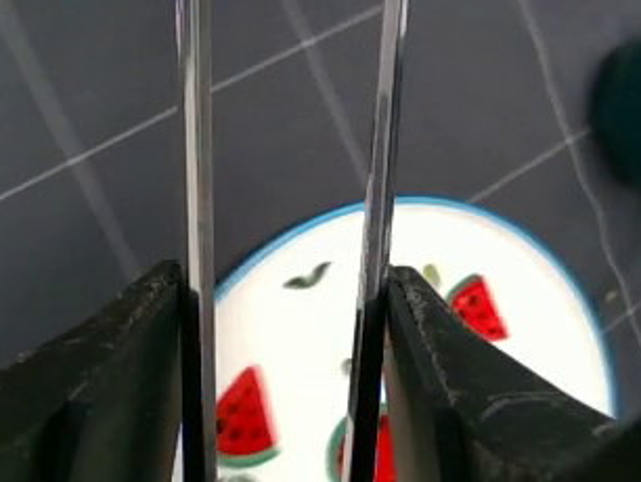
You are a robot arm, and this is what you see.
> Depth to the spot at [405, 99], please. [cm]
approximately 33 cm
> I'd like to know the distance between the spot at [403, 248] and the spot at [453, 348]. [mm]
approximately 225 mm
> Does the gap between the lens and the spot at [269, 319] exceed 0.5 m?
no
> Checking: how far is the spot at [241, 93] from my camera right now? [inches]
approximately 12 in
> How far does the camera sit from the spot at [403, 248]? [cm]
approximately 33 cm
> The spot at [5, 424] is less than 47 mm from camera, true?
no
